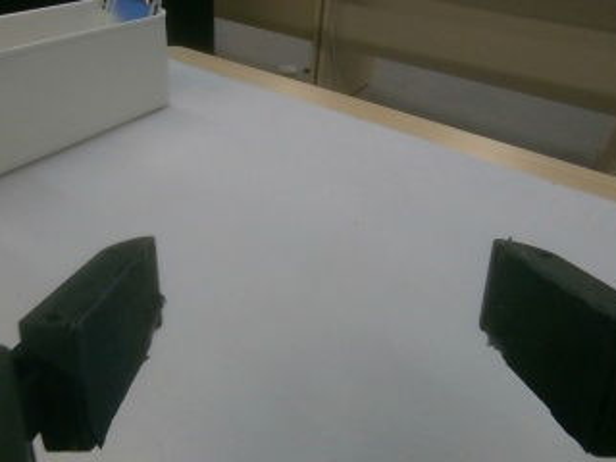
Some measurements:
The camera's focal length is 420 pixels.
Input: Camera distance of the bin near (10, 95) in centimeters? Reply in plain English.
Output: Along the camera's viewing axis, the bin near (10, 95) is 31cm out.
Input: Which would the camera see as farther away: the point at (387, 359) or the point at (520, 106)? Reply in plain English.
Output: Between the point at (520, 106) and the point at (387, 359), the one that lies farther from the camera is the point at (520, 106).
Input: Could you check which is nearer to the camera, the point at (549, 45) or the point at (308, 328)? Reply in plain English.
Output: Comparing the point at (549, 45) and the point at (308, 328), the smaller distance from the camera belongs to the point at (308, 328).
Input: What is the direct line distance between the bin near (10, 95) and the point at (280, 231) in centimeters? Reply in plain English.
Output: Measured point to point, the bin near (10, 95) and the point at (280, 231) are 24cm apart.
Input: whats closer to the camera the point at (291, 335) or the point at (280, 231)
Reply in plain English.
Output: Looking at the point at (291, 335) and the point at (280, 231), the camera sits closer to the point at (291, 335).
Input: Depth of the point at (343, 39) from the viewer in centimeters? Reply in plain English.
Output: From the lens, the point at (343, 39) is about 177cm away.
Input: need distance the point at (343, 39) to the point at (291, 335)
(Unit: centimeters) Reply in plain English.
Output: As the crow flies, the point at (343, 39) to the point at (291, 335) is 177cm.
